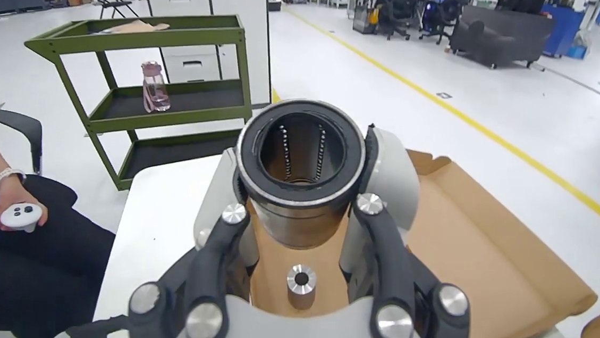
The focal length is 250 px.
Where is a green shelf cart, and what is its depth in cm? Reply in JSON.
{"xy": [202, 101], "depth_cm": 117.3}
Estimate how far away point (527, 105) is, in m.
1.960
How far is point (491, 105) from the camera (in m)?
1.962
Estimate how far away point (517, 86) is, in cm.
226.7
